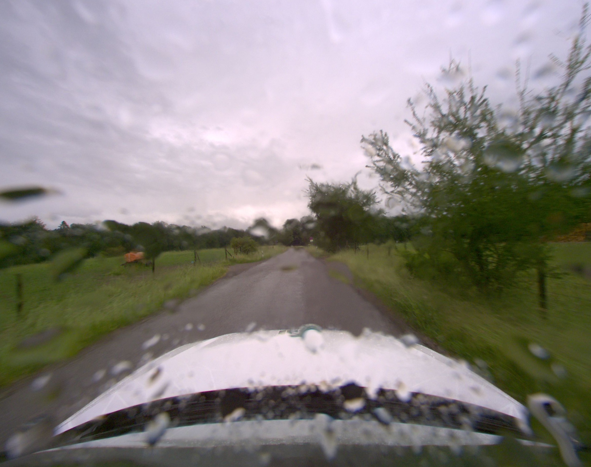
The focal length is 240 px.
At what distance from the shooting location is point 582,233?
30.2 metres

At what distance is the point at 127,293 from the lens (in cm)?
741

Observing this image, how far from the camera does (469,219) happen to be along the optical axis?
182 inches

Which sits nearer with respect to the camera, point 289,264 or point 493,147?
point 493,147

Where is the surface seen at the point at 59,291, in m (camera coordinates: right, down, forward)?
(-11.02, 2.67, 11.29)

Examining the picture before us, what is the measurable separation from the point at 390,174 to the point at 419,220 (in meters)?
1.79

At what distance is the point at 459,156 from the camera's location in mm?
4748

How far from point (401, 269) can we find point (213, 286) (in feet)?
21.8

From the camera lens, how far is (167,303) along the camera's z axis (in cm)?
665

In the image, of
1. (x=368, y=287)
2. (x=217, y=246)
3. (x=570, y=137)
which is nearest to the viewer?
(x=570, y=137)

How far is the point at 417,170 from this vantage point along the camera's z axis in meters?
6.08

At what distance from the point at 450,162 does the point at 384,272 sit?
384 cm

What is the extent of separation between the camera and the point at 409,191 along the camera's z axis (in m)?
6.51

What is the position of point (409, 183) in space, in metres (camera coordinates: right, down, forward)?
(3.33, -1.44, 7.10)

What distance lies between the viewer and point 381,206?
24754 millimetres

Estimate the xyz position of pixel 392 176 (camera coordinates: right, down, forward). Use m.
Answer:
(2.59, -1.51, 6.53)

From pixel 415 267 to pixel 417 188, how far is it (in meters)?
2.51

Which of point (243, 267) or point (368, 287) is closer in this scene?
point (368, 287)

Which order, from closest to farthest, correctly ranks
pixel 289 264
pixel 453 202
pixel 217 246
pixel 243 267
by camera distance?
pixel 453 202, pixel 289 264, pixel 243 267, pixel 217 246

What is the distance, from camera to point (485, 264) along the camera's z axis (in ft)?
16.5

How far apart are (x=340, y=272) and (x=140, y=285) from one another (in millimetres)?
8076

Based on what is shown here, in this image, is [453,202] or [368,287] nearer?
[453,202]

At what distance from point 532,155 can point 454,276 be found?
9.20 ft
